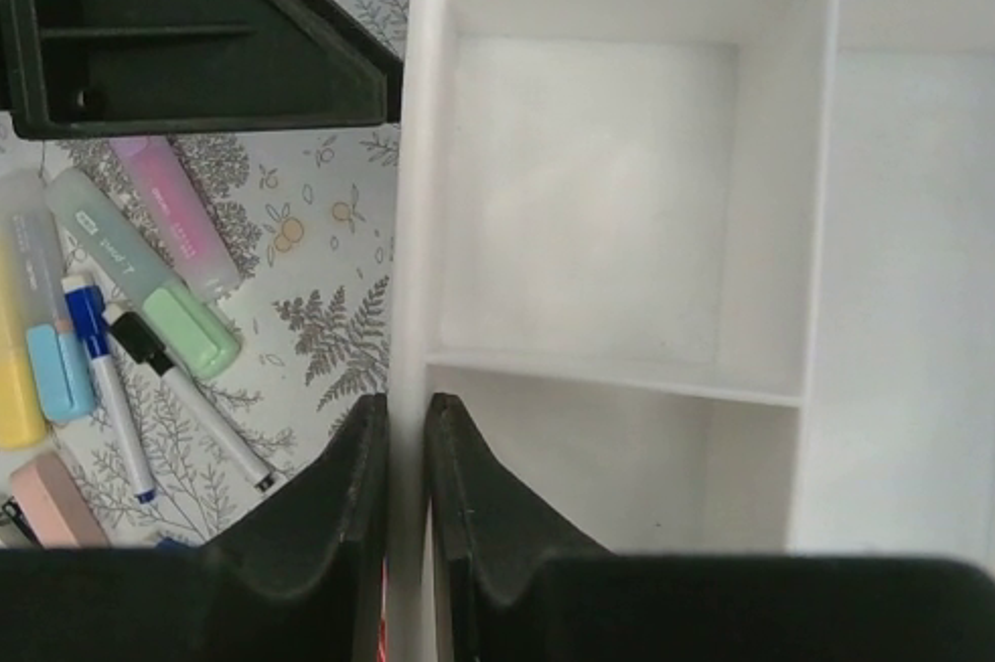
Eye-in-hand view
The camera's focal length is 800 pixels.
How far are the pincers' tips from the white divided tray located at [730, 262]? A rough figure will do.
approximately 69 mm

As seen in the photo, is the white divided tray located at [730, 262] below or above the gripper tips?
above

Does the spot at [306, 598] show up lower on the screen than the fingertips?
yes

